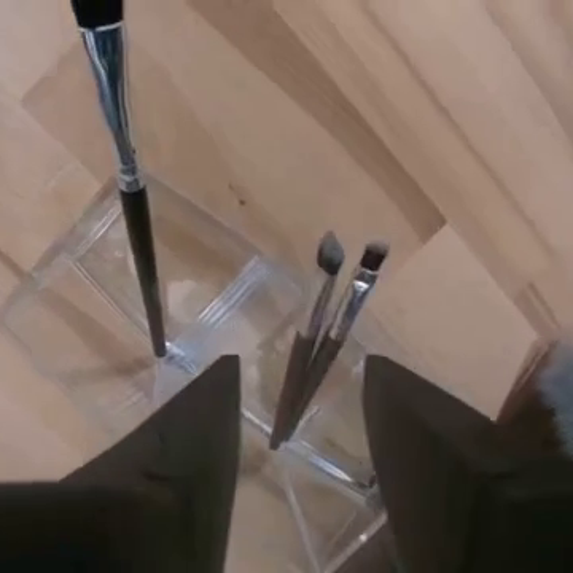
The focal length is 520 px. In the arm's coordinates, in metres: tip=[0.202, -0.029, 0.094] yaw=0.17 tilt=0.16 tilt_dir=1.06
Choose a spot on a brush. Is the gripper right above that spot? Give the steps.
Brush: at (330, 249)
Spot straight below the gripper: (256, 271)
Error right in the picture: about 0.031 m
Error up in the picture: about 0.010 m
Picture right, in the arm's axes = (cos(yaw), sin(yaw)) = (cos(0.17), sin(0.17)) = (0.986, 0.169)
Picture up, in the arm's axes = (-sin(yaw), cos(yaw)) = (-0.169, 0.986)
Move = error right * picture right + error up * picture up = 0.031 * (0.986, 0.169) + 0.010 * (-0.169, 0.986) = (0.029, 0.015) m
New position = tip + move = (0.202, -0.029) + (0.029, 0.015) = (0.231, -0.014) m
Distance to move = sqrt(0.029^2 + 0.015^2) = 0.033 m
Lined up (within 0.02 m)? 0.033 >= 0.02, so no
